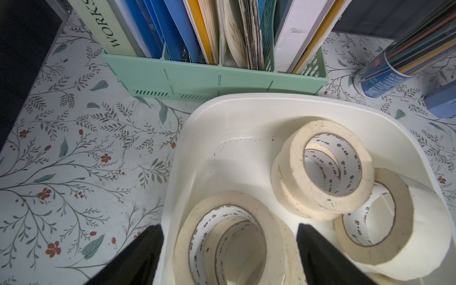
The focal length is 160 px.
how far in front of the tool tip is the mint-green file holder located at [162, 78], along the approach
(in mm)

204 millimetres

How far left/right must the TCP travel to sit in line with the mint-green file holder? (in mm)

102 millimetres to the left

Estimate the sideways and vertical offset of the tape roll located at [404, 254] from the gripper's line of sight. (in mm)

175 millimetres to the right; 76 millimetres down

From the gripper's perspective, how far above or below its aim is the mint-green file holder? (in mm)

58 millimetres up

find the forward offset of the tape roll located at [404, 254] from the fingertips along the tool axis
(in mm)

31 millimetres

